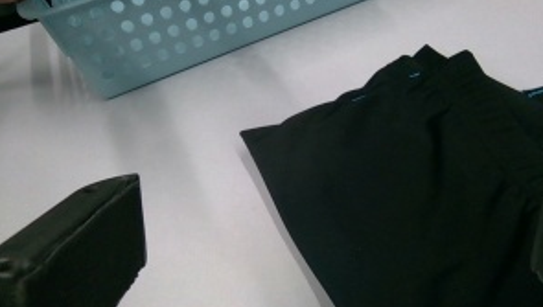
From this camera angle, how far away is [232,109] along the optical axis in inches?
11.88

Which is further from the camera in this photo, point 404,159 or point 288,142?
point 288,142

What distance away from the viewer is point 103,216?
67 mm

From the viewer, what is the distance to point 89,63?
306mm

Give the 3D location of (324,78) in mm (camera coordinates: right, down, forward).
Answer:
(42, -58, 307)

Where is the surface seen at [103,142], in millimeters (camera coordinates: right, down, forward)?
(-122, -8, 302)

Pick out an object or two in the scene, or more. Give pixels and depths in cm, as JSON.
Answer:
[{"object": "basket", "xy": [212, 0], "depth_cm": 31.2}, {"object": "cloth", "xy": [477, 193], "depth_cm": 19.6}]

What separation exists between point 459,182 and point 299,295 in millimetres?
101

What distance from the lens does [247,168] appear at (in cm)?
26.0

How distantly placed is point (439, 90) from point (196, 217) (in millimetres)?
168

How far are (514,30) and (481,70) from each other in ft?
0.354

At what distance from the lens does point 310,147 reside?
24.1 centimetres

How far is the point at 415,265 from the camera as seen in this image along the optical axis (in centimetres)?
17.9

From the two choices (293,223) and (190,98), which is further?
(190,98)

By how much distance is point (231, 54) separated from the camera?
352 millimetres

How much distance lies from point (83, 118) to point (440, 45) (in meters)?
0.289

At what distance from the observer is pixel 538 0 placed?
1.079 feet

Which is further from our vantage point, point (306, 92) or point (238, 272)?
point (306, 92)
